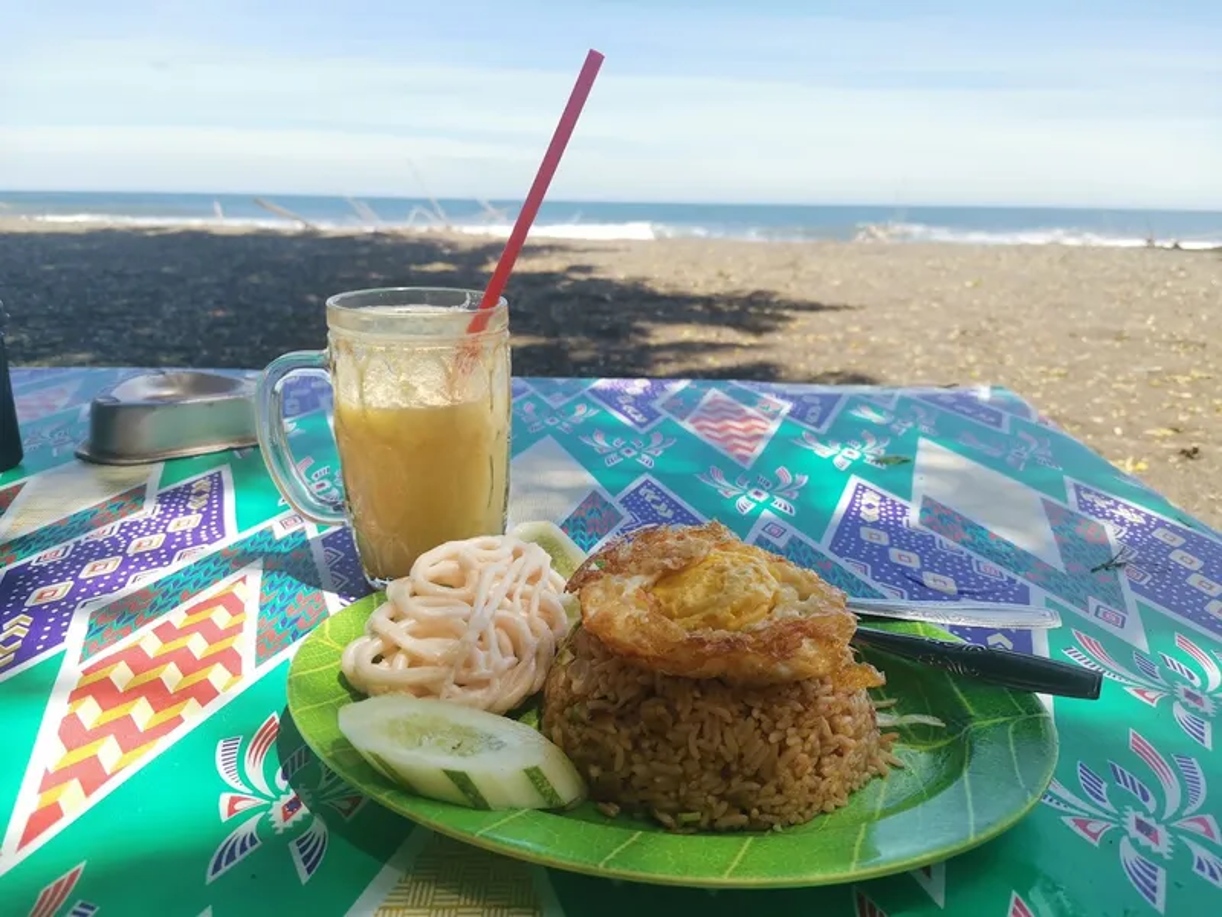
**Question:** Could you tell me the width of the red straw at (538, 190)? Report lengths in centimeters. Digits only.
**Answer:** 0.6

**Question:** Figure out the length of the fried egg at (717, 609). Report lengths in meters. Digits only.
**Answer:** 0.103

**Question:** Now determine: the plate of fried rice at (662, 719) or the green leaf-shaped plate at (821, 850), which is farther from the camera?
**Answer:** plate of fried rice

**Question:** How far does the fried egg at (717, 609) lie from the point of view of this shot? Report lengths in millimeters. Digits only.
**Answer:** 428

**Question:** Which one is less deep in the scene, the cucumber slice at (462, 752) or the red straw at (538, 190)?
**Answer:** cucumber slice

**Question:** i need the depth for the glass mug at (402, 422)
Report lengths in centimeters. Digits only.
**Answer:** 58.8

